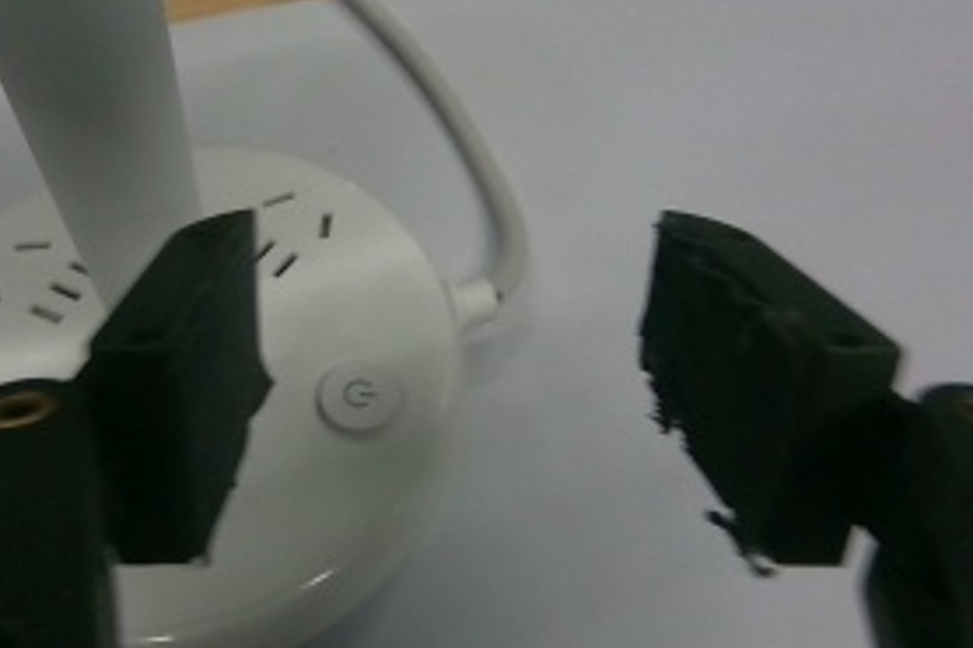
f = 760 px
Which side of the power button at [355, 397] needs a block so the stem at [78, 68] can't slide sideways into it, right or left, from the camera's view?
Left
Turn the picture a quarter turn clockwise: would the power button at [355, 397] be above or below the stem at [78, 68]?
Below
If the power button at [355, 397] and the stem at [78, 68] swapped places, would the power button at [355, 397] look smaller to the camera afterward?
No
